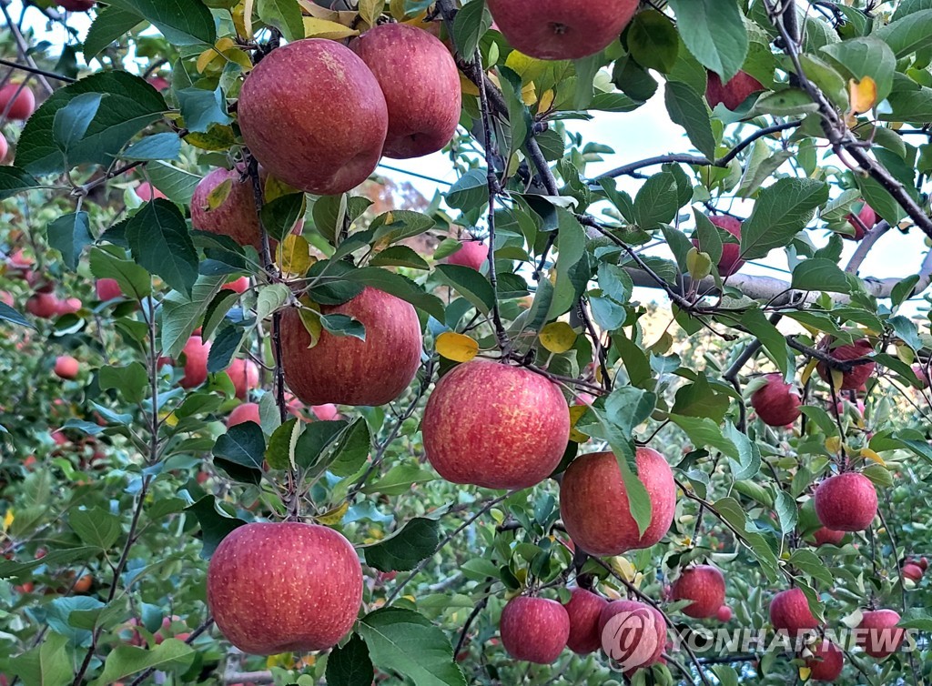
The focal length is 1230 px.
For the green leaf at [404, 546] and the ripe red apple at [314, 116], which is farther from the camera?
the green leaf
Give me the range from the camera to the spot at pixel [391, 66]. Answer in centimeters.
71.2 cm
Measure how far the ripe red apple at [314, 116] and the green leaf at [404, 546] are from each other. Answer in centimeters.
28.8 cm
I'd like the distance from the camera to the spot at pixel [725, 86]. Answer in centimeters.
88.8 cm
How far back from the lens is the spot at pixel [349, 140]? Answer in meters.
0.665 m
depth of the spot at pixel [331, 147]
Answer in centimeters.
66.4 cm
